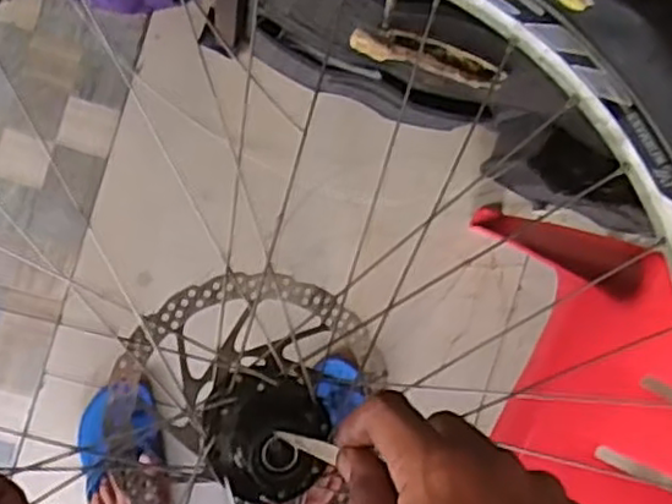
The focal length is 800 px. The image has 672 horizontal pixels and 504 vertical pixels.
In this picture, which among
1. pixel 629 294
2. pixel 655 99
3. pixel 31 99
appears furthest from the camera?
pixel 31 99

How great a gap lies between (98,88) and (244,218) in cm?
25.0

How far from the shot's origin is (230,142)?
105.9 cm

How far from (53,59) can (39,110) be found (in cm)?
6.8

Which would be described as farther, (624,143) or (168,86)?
(168,86)

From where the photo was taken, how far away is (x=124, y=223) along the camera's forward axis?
1079mm

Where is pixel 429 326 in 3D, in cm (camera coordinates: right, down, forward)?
(13.4, 10.6, 115.1)

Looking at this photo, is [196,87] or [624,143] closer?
[624,143]

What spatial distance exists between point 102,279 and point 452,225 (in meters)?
0.484

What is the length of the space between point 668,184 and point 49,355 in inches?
33.11

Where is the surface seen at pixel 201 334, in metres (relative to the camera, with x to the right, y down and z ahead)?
(-0.082, 0.050, 0.493)

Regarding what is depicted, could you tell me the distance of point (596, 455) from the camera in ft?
2.463

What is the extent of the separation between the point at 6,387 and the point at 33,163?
11.62 inches

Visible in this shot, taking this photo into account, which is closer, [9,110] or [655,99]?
[655,99]

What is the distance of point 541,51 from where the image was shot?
486mm

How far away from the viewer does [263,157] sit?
1056mm

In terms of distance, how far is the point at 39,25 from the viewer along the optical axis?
1036mm

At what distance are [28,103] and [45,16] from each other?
0.112 meters

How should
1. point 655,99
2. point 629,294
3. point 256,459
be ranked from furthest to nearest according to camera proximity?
point 629,294 > point 655,99 > point 256,459

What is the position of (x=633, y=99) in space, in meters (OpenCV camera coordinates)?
(0.180, -0.092, 0.483)

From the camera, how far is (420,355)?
45.66 inches

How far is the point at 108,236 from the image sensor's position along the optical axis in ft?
3.530

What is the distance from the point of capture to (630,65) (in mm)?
476
